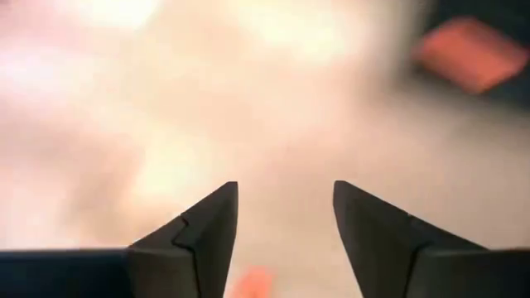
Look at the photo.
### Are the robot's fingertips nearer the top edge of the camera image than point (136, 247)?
yes

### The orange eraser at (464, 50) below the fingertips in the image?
no

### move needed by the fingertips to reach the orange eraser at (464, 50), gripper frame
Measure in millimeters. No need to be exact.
right: 133 mm, up: 53 mm, forward: 107 mm

